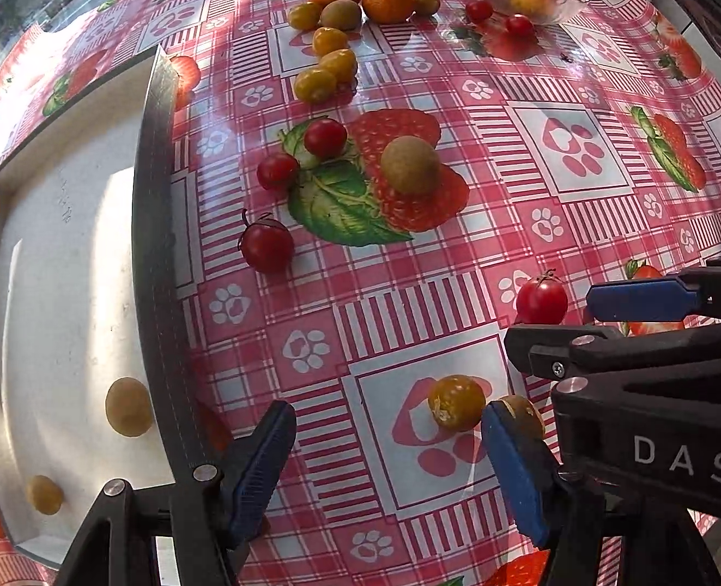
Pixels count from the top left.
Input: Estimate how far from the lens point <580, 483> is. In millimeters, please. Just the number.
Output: 58
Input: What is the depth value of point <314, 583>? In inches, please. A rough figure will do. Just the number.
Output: 5
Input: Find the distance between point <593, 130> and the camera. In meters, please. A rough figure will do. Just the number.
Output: 0.17
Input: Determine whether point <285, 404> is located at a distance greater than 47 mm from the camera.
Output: yes
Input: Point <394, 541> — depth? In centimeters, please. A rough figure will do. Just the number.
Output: 12
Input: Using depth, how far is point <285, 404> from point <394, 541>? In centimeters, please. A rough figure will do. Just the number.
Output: 8
